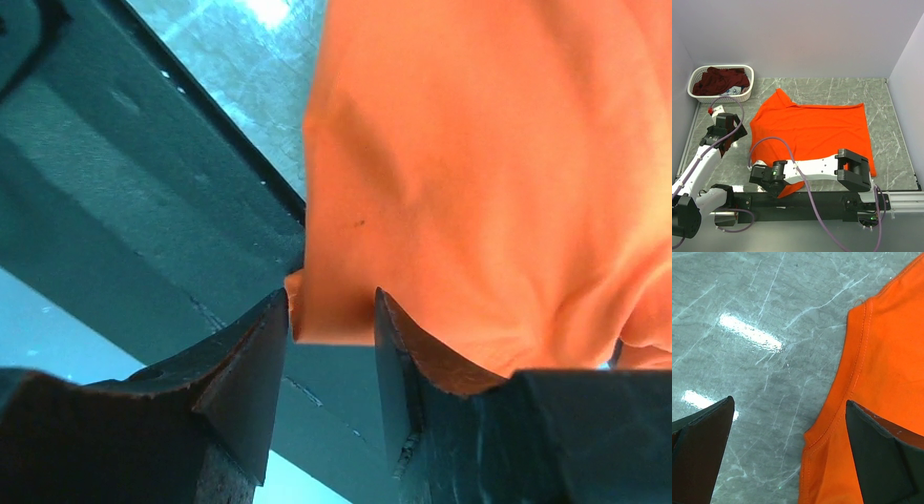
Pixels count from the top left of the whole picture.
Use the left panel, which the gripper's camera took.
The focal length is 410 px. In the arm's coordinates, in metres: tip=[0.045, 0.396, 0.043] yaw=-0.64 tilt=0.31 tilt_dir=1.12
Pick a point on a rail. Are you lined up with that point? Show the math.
Rail: at (158, 210)
Going straight down, the gripper lands at: (332, 283)
Gap right in the picture ≈ -0.067 m
Gap up in the picture ≈ 0.025 m
Picture right, in the arm's axes = (cos(yaw), sin(yaw)) = (cos(-0.64), sin(-0.64)) = (0.802, -0.597)
Picture up, in the arm's axes = (-sin(yaw), cos(yaw)) = (0.597, 0.802)
Move = gap right · picture right + gap up · picture up = -0.067 · (0.802, -0.597) + 0.025 · (0.597, 0.802) = (-0.039, 0.060) m
New position = tip + move = (0.045, 0.396) + (-0.039, 0.060) = (0.006, 0.456) m
Distance to move = √((-0.039)² + 0.060²) = 0.072 m
Lined up (within 0.02 m)? 0.072 ≥ 0.02, so no
